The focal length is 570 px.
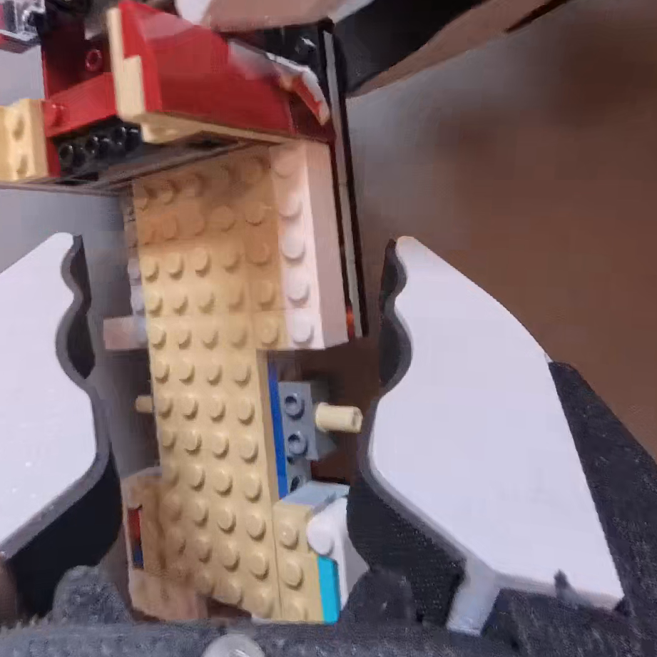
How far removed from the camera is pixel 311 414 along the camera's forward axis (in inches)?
4.99

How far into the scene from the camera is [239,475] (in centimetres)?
12.5

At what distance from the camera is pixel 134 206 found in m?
0.128

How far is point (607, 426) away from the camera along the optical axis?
88 millimetres

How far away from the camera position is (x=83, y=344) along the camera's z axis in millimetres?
99

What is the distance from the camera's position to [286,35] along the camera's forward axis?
106 mm

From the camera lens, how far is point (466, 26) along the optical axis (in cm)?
12.5

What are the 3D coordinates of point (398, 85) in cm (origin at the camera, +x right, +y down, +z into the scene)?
(2.1, -8.1, 18.7)

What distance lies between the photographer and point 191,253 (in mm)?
120

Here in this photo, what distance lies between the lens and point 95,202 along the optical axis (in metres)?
0.148

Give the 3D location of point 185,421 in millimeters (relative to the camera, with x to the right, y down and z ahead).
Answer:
(-34, 20, 129)
